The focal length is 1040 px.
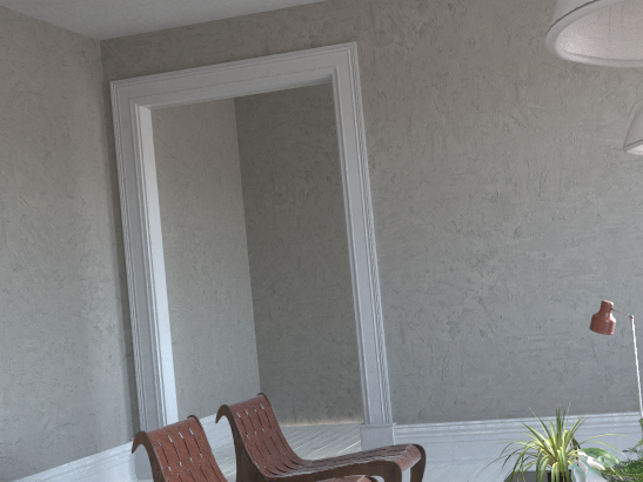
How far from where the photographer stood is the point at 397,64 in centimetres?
721

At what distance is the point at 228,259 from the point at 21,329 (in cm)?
317

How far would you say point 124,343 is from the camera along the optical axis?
25.9 ft

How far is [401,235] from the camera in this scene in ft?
23.6

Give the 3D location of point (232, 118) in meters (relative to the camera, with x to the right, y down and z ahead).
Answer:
(-0.85, -1.18, 10.15)

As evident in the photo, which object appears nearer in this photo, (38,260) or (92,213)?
(38,260)

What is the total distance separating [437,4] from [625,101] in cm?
145

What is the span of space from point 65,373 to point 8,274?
0.85 m

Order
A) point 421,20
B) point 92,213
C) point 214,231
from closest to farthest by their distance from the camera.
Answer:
point 421,20 < point 92,213 < point 214,231

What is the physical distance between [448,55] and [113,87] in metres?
2.57

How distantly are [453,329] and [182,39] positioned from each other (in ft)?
9.60

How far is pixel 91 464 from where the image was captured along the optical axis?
7.28 metres

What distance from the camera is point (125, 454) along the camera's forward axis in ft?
25.2

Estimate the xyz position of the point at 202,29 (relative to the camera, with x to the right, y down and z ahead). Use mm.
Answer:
(-863, -1544, 7726)

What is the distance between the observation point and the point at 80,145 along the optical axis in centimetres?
763

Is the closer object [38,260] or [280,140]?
[38,260]

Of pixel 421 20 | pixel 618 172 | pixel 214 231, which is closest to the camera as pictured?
pixel 618 172

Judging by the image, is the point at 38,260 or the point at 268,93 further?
the point at 268,93

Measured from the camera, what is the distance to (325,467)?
565cm

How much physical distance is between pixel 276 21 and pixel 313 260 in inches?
117

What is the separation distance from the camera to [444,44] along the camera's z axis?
279 inches

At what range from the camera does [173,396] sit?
7.92m

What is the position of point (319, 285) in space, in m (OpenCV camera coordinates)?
(-0.02, 0.42, 9.89)
